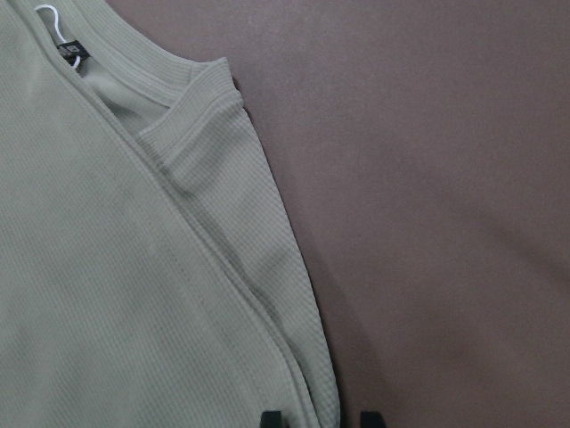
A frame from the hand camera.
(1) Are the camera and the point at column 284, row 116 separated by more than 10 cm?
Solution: Yes
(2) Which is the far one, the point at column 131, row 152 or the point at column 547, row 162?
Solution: The point at column 131, row 152
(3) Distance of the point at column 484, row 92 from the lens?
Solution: 16.9 cm
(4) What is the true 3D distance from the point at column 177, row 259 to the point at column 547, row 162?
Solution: 15.5 cm
